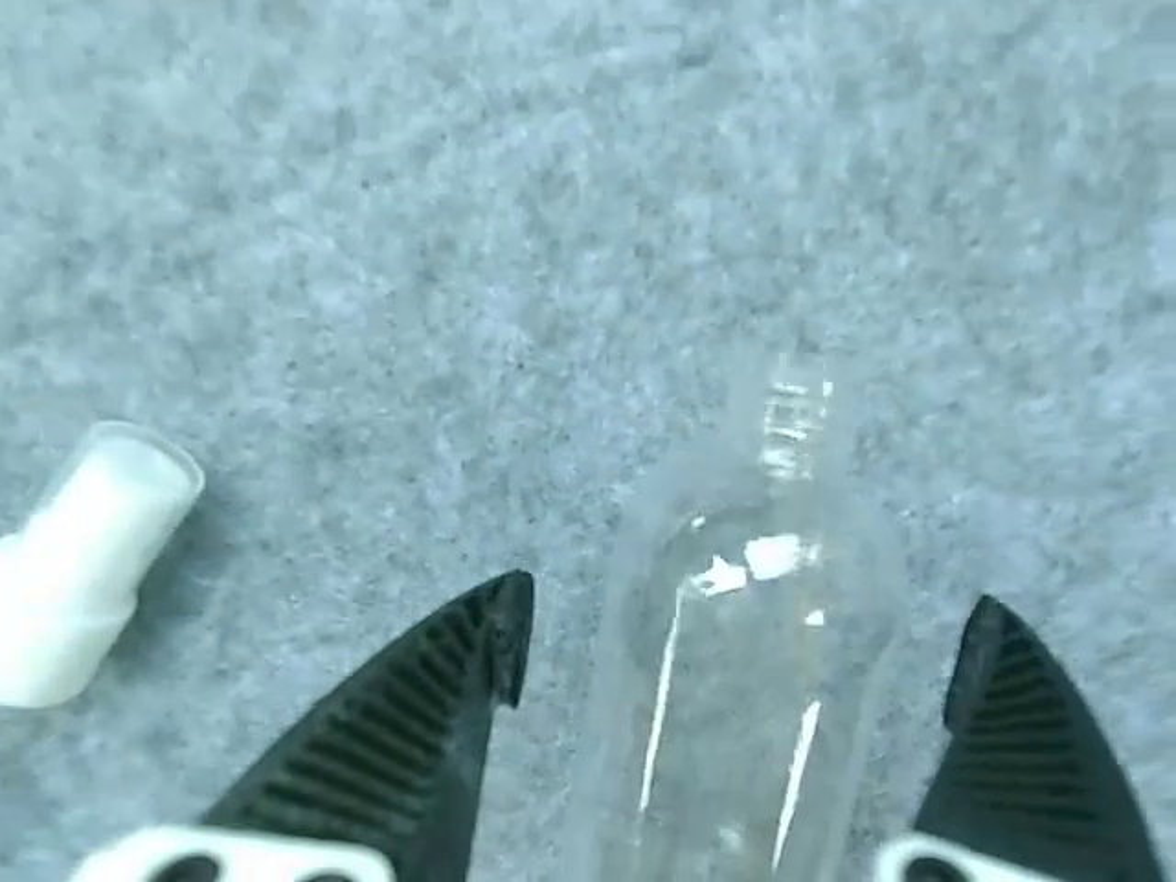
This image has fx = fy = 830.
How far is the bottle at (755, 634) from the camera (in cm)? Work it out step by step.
Actual size ≈ 5.2 cm
Edge pixels: (605, 601), (888, 665)
Apparent size = sqrt((888 - 605)^2 + (665 - 601)^2) = 290 px
Distance from the camera = focal length * actual size / apparent size = 830 * 5.2 / 290 = 14.9 cm
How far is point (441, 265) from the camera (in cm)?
12.9
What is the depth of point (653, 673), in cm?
14.6
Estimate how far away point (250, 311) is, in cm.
12.9
